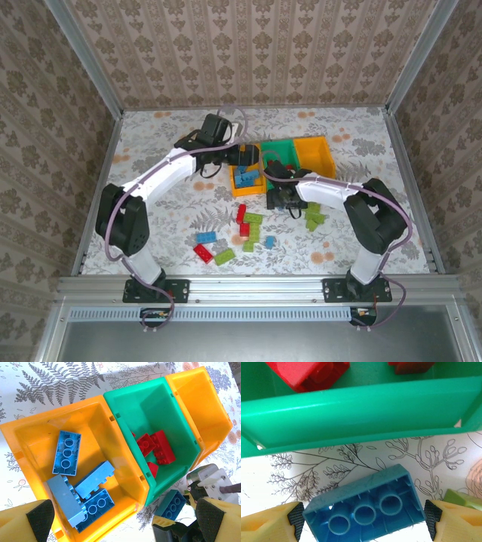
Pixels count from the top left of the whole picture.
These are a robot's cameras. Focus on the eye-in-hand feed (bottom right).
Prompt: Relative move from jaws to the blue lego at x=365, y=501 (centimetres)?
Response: right 0 cm, up 1 cm, back 1 cm

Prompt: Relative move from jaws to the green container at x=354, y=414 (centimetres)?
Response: left 0 cm, up 6 cm, back 1 cm

